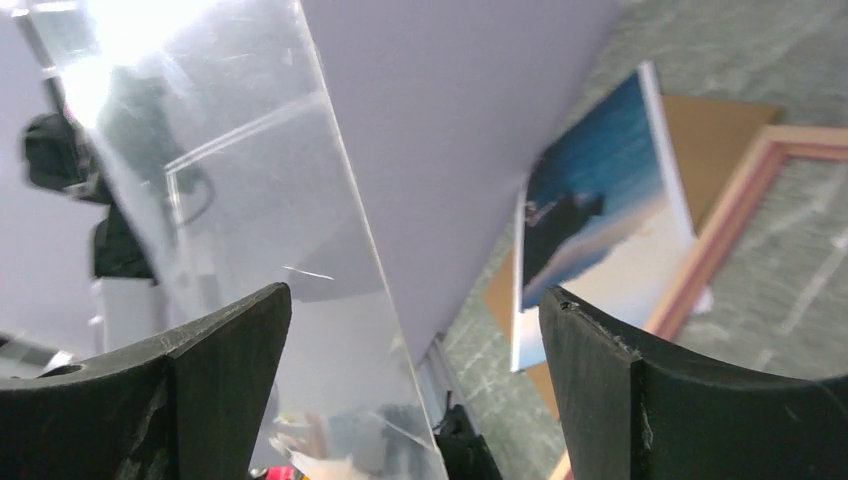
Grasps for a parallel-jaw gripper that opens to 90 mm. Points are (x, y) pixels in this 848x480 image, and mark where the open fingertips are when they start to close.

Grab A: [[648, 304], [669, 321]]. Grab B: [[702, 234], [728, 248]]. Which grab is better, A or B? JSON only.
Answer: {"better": "B", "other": "finger_hits_object"}

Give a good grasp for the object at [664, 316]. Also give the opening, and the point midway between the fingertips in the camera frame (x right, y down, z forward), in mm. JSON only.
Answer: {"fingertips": [[694, 231], [744, 239]], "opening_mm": 53, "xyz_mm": [280, -3, 421]}

